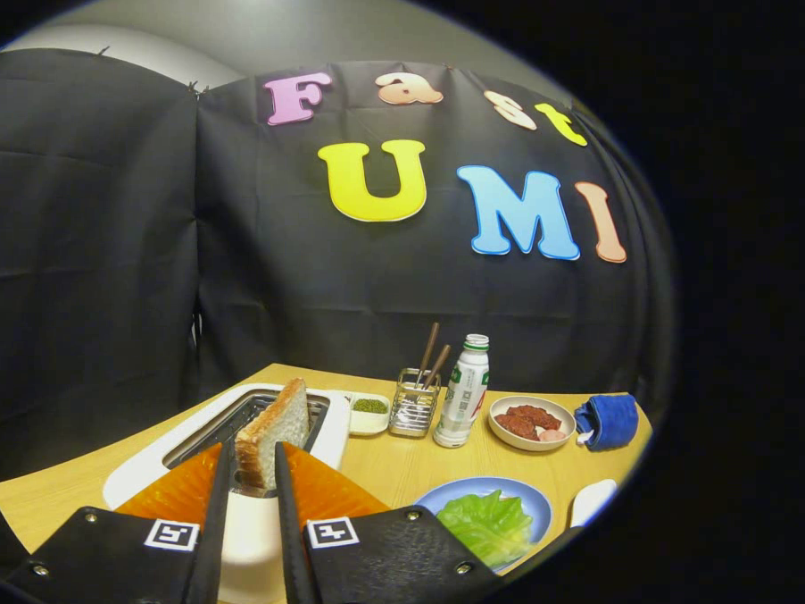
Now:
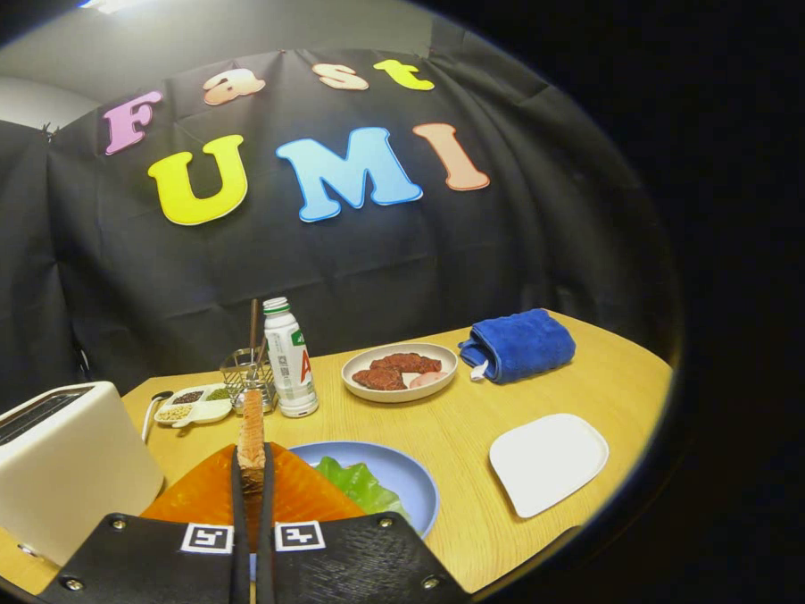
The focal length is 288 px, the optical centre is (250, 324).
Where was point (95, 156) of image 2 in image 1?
[256, 124]
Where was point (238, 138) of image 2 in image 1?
[420, 145]
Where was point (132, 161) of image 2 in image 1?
[299, 137]
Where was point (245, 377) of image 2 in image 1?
[406, 397]
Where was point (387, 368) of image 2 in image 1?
[523, 418]
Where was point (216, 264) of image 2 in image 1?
[381, 267]
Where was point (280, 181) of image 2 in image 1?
[456, 202]
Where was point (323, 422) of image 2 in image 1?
[471, 456]
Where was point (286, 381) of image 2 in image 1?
[459, 414]
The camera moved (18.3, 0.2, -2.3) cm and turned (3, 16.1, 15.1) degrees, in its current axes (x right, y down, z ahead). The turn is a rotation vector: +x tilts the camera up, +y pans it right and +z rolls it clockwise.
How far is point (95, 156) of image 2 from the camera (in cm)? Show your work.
Same point in image 1: (256, 124)
Lens distortion: too large to triangulate
Depth ≈ 77.7 cm
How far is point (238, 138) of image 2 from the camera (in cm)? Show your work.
Same point in image 1: (420, 145)
Lens distortion: too large to triangulate
Depth ≈ 70.1 cm
